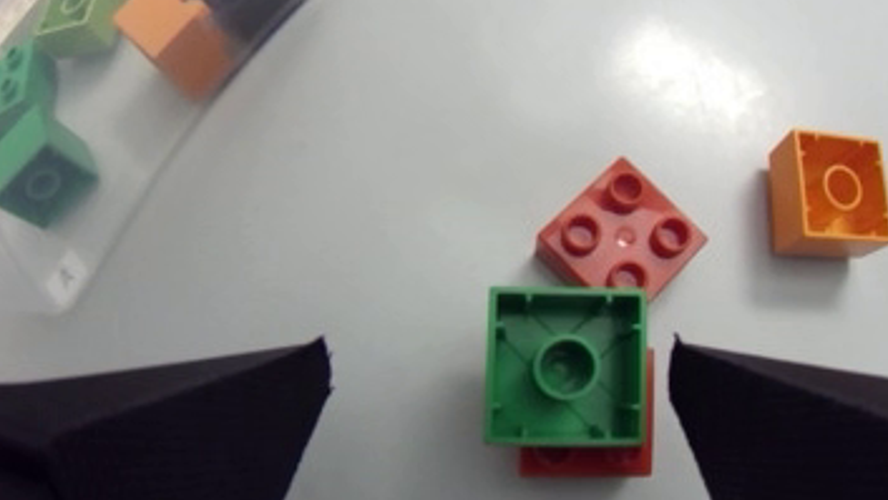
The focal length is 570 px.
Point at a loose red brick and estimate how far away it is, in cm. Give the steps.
Location: (620, 229)
Edges: (575, 200), (662, 287)
Size in pixels = √((662 - 575)² + (287 - 200)²) = 123 px
Real size ≈ 3.1 cm
Depth = focal length · real size / size in pixels = 570 · 3.1 / 123 = 14.4 cm
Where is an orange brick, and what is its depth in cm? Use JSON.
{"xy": [831, 197], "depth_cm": 13.9}
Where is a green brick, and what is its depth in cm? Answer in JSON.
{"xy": [567, 358], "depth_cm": 11.3}
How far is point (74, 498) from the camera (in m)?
0.037
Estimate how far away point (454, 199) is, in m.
0.163
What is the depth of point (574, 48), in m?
0.177
